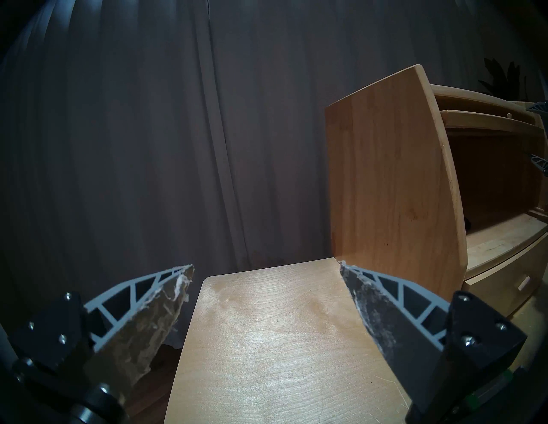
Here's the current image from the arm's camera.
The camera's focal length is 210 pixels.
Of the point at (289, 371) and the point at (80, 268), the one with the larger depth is the point at (80, 268).
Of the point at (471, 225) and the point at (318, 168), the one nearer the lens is the point at (471, 225).
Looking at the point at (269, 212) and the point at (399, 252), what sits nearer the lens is the point at (399, 252).
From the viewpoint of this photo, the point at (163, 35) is 80.8 centimeters away.
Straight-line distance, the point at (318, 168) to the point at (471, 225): 82.1 centimeters.
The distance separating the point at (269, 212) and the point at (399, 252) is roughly 81.4 centimeters.
